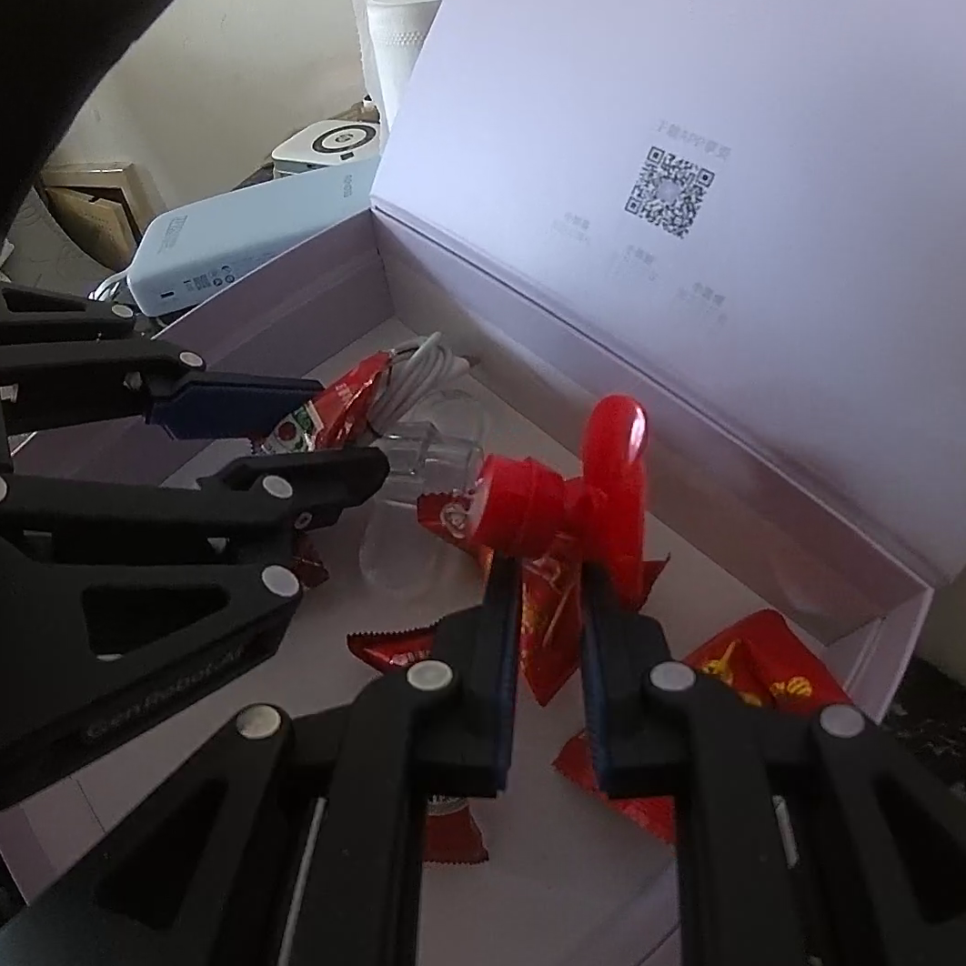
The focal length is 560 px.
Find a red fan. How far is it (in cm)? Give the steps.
Position in the image: (548, 495)
Endpoints: (472, 502), (646, 502)
Size in pixels = 646 - 472 = 174 px
Real size ~ 3.2 cm
Depth = focal length * real size / size in pixels = 560 * 3.2 / 174 = 10.3 cm
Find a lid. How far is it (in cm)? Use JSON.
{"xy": [776, 108], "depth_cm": 10.8}
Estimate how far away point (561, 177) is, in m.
0.143
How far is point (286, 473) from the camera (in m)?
0.115
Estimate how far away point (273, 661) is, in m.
0.145
